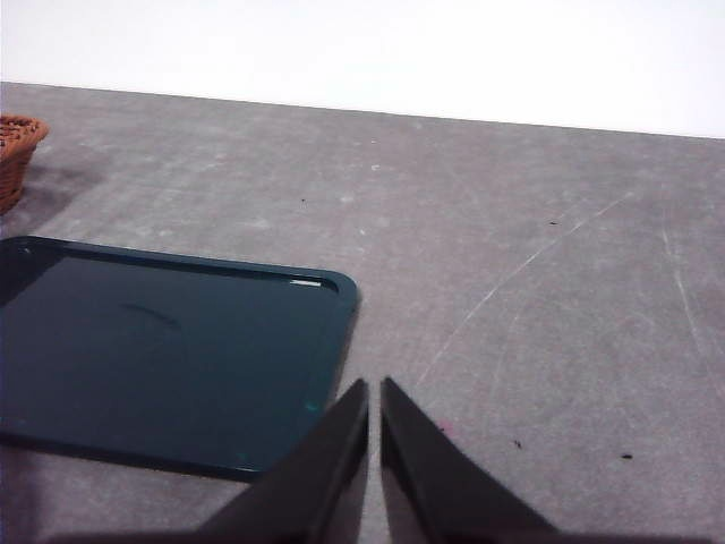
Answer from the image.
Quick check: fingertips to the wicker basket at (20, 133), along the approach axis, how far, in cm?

About 31.6 centimetres.

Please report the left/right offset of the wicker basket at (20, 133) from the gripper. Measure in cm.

Probably 27.9 centimetres left.

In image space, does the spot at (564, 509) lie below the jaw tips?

Yes.

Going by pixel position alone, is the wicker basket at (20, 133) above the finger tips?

Yes.

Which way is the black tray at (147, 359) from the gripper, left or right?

Pretty sure it's left.

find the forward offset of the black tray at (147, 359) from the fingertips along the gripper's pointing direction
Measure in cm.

About 14.4 centimetres.

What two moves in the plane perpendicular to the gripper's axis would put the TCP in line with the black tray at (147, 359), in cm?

It's 12.5 centimetres left and 7.8 centimetres down.

